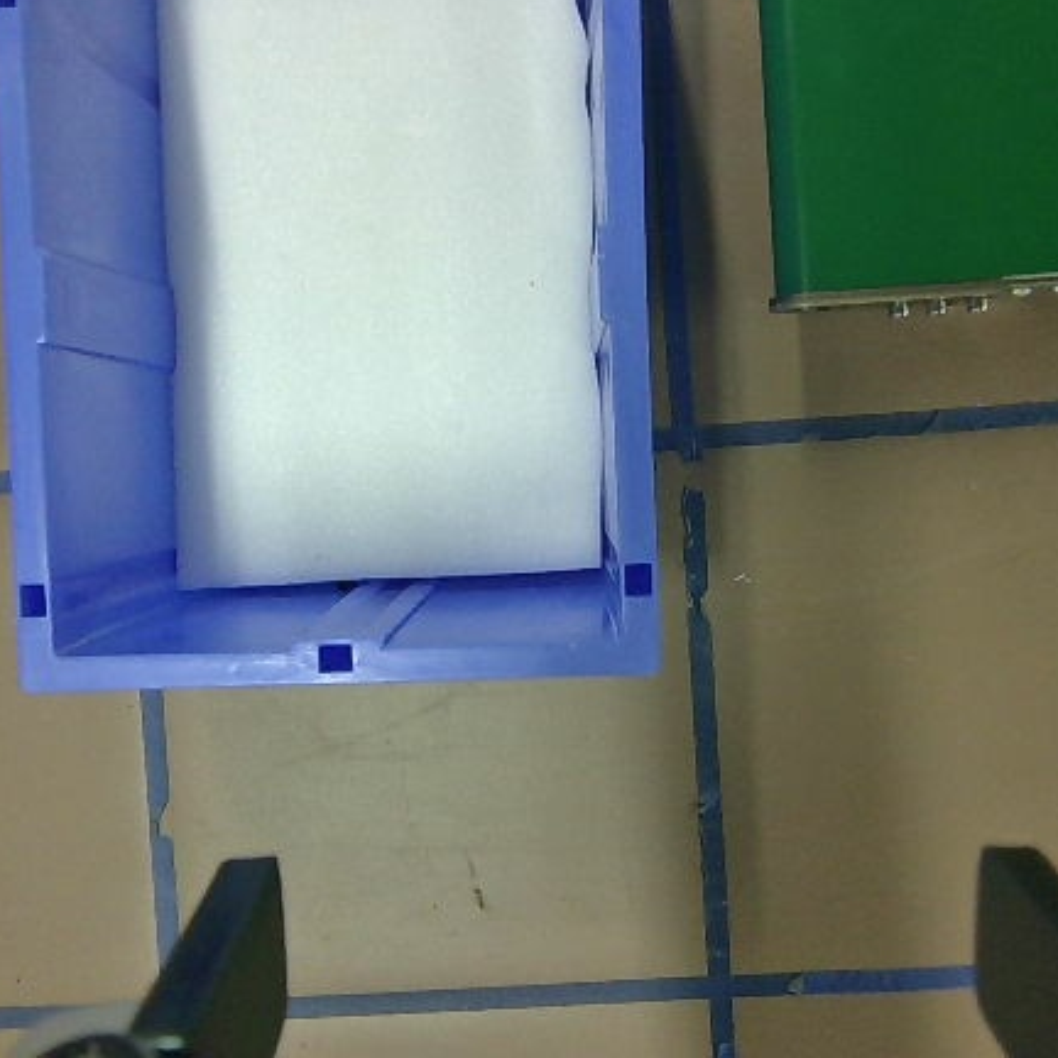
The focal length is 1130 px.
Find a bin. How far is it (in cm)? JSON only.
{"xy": [111, 623], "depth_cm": 39.2}
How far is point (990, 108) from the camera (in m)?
0.40
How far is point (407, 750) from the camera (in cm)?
49.0
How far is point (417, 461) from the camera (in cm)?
45.4
